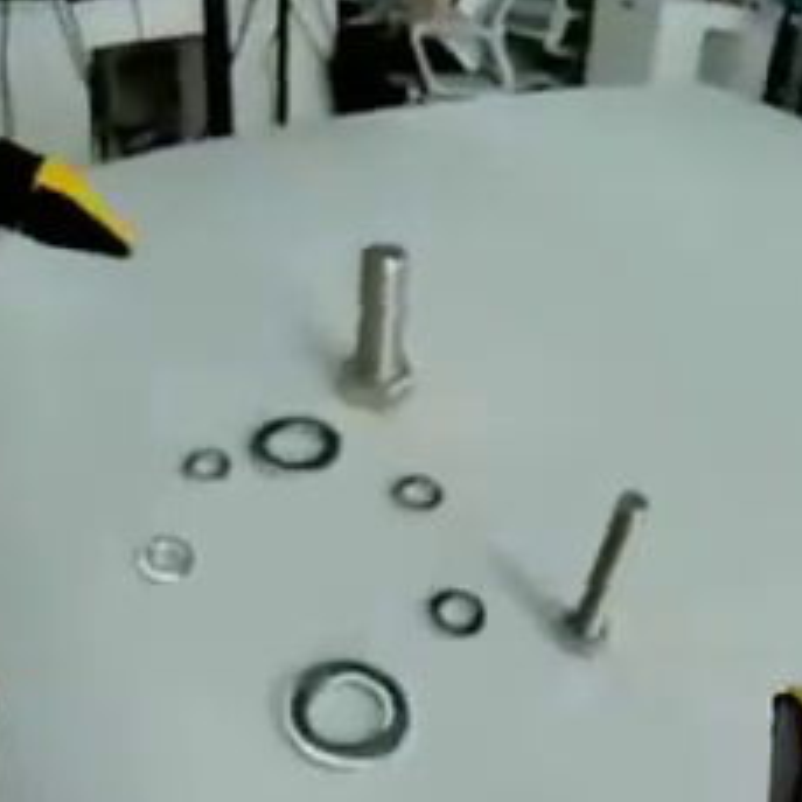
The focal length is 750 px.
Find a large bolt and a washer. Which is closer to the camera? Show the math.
Large bolt: pixel (376, 376), depth ~ 30.3 cm
Washer: pixel (337, 754), depth ~ 18.2 cm
Compare the depths: 18.2 < 30.3
Answer: washer
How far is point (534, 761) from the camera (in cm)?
17.9
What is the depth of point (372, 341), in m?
0.298
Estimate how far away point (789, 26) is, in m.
2.745
